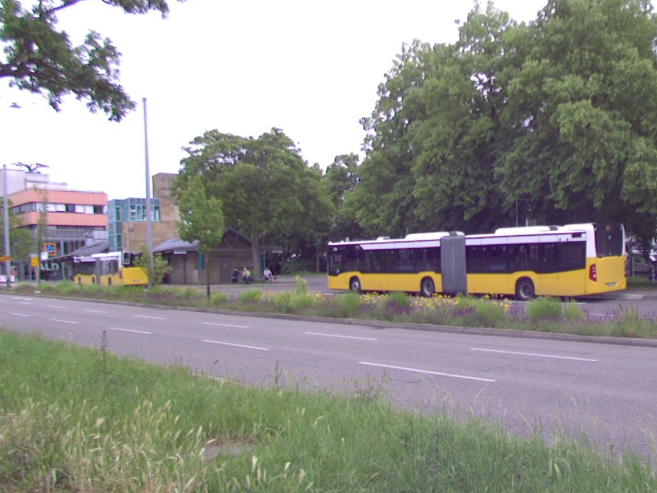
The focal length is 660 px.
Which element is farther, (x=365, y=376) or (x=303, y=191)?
(x=303, y=191)

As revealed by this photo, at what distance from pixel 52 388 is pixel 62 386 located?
0.23 meters

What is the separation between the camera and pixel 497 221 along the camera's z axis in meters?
35.5

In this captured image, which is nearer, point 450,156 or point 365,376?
point 365,376

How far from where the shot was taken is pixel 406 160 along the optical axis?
40.6m

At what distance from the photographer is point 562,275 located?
997 inches

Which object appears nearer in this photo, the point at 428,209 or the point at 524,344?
the point at 524,344

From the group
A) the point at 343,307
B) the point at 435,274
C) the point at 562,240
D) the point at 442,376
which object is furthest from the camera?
the point at 435,274

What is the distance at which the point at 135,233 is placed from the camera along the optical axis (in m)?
75.2

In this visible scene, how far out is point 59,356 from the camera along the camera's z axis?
11.1 metres

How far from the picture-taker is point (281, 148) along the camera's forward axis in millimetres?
54480

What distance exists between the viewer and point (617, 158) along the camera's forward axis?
25.3m

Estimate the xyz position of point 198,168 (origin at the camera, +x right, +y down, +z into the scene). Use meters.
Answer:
(-10.12, -6.00, 55.73)

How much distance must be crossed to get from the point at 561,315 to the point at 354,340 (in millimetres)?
5321

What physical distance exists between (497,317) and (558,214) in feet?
55.9

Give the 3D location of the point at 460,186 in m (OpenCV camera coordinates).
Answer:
(6.82, -3.01, 33.79)

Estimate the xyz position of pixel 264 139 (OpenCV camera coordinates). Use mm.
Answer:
(-5115, -8681, 57797)

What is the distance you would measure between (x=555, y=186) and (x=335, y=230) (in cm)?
4957

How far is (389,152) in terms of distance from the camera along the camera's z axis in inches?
1595

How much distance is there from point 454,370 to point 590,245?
637 inches

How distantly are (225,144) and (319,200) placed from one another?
32.2 ft

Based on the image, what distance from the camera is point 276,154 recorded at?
54088 mm

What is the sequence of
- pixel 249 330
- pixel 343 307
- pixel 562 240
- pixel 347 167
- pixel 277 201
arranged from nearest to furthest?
pixel 249 330 → pixel 343 307 → pixel 562 240 → pixel 277 201 → pixel 347 167
